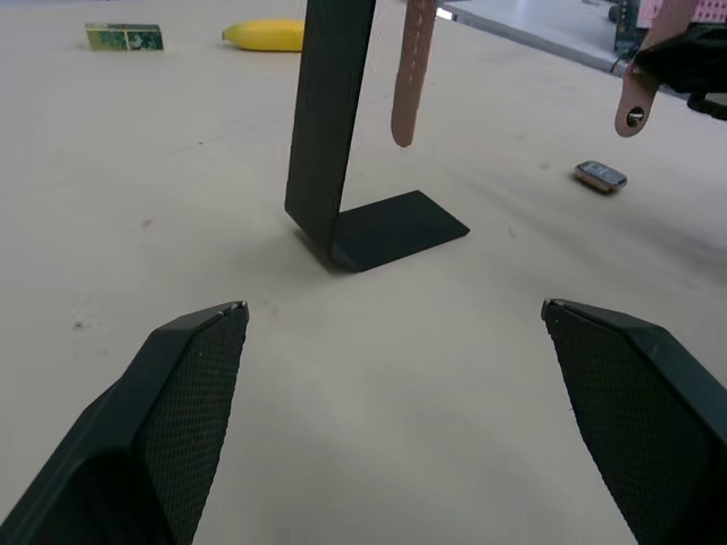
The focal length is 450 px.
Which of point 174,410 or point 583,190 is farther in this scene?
point 583,190

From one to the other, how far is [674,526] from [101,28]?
559 millimetres

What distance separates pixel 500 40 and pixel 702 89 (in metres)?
0.60

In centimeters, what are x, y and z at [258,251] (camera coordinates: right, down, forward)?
(-6.0, -1.2, 25.5)

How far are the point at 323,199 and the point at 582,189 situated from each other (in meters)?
0.25

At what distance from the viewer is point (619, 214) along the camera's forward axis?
345 mm

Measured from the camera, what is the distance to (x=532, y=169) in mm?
381

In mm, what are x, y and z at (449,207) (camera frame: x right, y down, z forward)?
(61, -46, 318)

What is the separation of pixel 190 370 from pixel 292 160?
183mm

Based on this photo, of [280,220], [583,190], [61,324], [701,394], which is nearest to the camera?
[701,394]

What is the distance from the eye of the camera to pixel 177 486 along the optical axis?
0.214 feet

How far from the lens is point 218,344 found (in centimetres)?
8.4

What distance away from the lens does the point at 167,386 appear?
2.50 inches

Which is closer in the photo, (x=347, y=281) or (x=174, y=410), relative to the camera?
(x=174, y=410)

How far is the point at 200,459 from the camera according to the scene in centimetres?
7.3

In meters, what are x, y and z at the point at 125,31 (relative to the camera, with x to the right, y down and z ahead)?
(-0.242, -0.244, 0.449)

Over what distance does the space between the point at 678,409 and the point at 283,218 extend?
0.804ft

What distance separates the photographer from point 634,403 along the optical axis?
0.230ft

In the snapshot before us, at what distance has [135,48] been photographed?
1.514 feet

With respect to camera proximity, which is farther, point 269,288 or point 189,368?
point 269,288

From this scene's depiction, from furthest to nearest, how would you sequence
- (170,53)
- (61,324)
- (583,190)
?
1. (170,53)
2. (583,190)
3. (61,324)

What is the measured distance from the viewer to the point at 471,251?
0.930 ft
